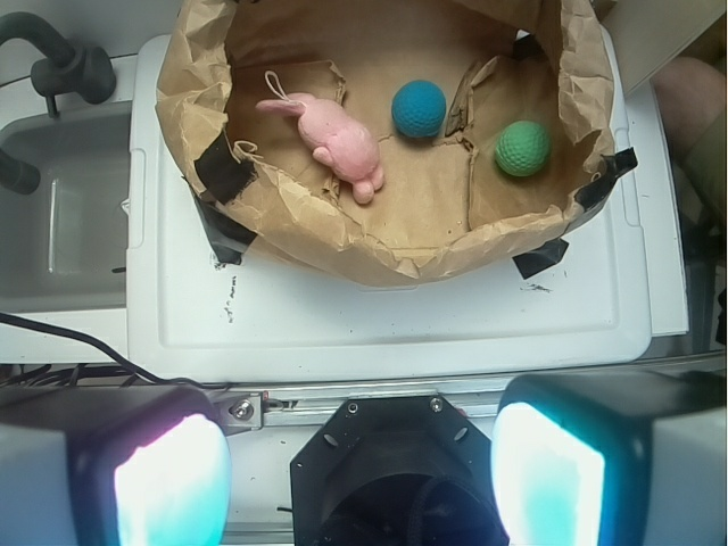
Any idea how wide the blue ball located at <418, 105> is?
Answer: 3.9 centimetres
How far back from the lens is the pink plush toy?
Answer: 26.1 centimetres
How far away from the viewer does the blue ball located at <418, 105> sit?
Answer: 27.1 centimetres
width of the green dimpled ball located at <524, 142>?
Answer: 3.7 centimetres
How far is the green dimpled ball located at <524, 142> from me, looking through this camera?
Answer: 26.2 centimetres
